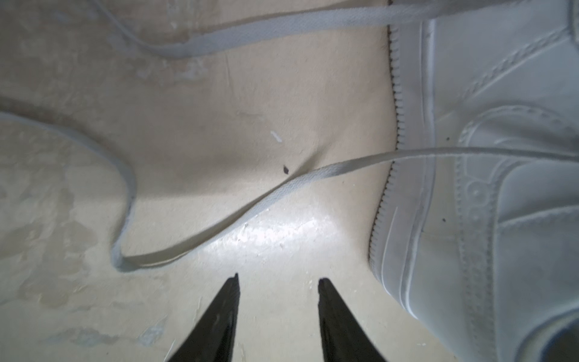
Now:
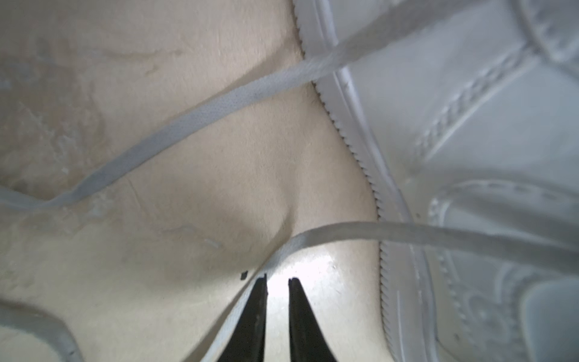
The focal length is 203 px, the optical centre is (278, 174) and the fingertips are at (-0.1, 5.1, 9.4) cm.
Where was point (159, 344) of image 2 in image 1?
[211, 207]
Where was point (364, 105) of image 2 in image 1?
[437, 53]
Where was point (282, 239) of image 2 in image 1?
[326, 152]
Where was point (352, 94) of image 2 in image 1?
[430, 43]
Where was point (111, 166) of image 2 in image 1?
[215, 37]
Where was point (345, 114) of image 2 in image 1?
[413, 61]
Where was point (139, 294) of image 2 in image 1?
[206, 161]
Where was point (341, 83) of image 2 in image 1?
[424, 33]
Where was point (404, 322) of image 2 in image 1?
[396, 227]
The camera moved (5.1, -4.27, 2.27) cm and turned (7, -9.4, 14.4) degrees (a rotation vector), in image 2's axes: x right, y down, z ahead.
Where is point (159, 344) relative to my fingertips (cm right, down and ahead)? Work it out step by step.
In image 1: (211, 207)
Lens distortion: small
Corrected for the turn = (211, 207) rotated by (-7, 9.4, -14.4) degrees = (258, 243)
Disparity in y = 243 - 344 = -101 px
Pixels from centre = 243 - 174 = 69 px
Depth = (focal length * move down - pixels from centre * move ahead) / disparity = (203 * (-4.27) - 69 * 2.27) / (-101) = (-866.81 - 156.63) / (-101) = -1023.44 / (-101) = 10.1 cm
Right of the camera ≈ -5.9 cm
Down from the camera ≈ 7.9 cm
Offset = (right, down, depth) - fingertips = (-5.9, 7.9, 10.1) - (-0.1, 5.1, 9.4) = (-5.8, 2.8, 0.7) cm
If I closed now, would that point be between the fingertips? no
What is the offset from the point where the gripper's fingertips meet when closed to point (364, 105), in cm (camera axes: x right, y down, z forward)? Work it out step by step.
In image 1: (437, 53)
Lens distortion: small
Corrected for the turn = (437, 53) rotated by (-7, 9.4, -14.4) degrees = (446, 30)
Disparity in x = 446 - 364 = 82 px
Pixels from centre = 446 - 278 = 168 px
Depth = (focal length * move right - pixels from centre * move ahead) / disparity = (203 * 5.1 - 168 * 2.27) / 82 = (1035.3 - 381.36) / 82 = 653.94 / 82 = 8.0 cm
Right of the camera ≈ 3.5 cm
Down from the camera ≈ -2.6 cm
Offset = (right, down, depth) - fingertips = (3.5, -2.6, 8.0) - (-0.1, 5.1, 9.4) = (3.6, -7.7, -1.4) cm
If I closed now, would that point be between the fingertips? no
